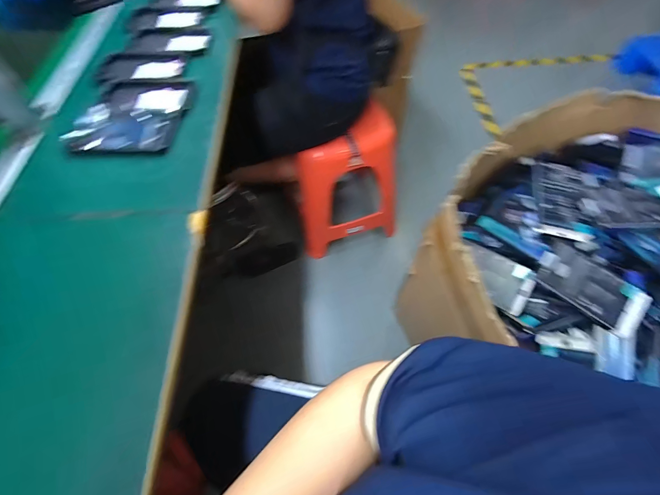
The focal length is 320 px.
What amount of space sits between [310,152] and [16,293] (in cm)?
67.3

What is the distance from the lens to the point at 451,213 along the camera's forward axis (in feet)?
1.640

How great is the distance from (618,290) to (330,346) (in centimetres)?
75.2

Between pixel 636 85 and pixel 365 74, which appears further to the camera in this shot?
pixel 636 85

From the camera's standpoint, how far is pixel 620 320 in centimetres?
57.2

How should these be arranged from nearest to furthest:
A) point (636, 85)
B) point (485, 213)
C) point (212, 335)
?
point (485, 213), point (212, 335), point (636, 85)

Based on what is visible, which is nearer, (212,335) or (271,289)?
(212,335)

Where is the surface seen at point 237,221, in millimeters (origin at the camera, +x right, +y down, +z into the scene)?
(-326, -90, 1117)

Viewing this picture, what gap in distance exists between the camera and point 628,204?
590mm

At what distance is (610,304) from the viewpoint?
22.49 inches

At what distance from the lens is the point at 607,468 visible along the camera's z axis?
119mm

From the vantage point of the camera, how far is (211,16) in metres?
0.696

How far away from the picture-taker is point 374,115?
90.7 cm

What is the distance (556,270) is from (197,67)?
2.551ft

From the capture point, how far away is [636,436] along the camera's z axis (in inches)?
4.82

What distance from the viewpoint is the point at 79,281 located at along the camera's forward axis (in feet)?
1.732

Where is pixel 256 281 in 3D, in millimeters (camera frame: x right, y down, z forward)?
(-259, 119, 1108)

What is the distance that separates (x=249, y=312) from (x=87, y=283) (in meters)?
0.553

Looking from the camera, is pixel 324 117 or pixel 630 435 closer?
pixel 630 435

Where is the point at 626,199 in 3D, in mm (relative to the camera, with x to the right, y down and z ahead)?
(557, -89, 596)

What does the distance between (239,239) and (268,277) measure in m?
0.166

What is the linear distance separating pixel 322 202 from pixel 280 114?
1.080ft

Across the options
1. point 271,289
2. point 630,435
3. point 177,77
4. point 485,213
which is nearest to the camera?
point 630,435
